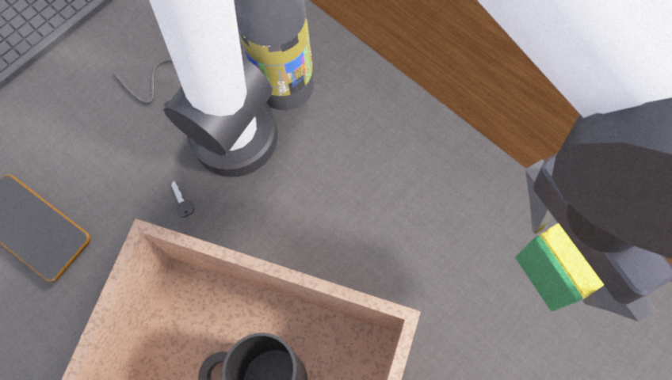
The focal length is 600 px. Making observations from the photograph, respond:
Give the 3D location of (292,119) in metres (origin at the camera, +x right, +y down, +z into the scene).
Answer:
(-0.057, -0.092, 0.778)

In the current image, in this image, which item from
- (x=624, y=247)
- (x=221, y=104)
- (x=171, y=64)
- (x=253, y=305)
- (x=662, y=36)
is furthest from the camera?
(x=171, y=64)

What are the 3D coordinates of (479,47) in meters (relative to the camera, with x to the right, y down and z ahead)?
(0.236, -0.235, 0.990)

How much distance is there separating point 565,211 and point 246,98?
0.372 meters

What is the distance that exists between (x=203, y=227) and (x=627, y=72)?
0.587 m

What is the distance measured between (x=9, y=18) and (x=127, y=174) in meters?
0.288

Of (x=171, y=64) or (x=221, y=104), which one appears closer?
(x=221, y=104)

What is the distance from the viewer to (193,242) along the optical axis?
23.72 inches

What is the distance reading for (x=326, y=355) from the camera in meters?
0.677

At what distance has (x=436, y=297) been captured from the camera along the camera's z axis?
2.290 feet

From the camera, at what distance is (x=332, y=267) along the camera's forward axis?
713 mm

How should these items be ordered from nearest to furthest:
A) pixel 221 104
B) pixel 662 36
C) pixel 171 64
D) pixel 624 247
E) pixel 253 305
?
pixel 662 36, pixel 624 247, pixel 221 104, pixel 253 305, pixel 171 64

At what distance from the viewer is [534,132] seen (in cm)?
106.1

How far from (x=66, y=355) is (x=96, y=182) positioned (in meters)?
0.210

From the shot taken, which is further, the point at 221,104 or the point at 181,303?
the point at 181,303

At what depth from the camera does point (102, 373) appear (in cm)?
61.8

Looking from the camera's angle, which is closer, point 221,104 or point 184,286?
point 221,104

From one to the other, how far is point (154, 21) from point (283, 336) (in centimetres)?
46.7

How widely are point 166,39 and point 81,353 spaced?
304mm

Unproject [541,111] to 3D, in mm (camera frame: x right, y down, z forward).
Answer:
(341, -131, 998)

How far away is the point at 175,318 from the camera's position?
2.278ft

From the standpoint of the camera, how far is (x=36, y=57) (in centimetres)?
80.9

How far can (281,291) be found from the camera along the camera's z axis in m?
0.678
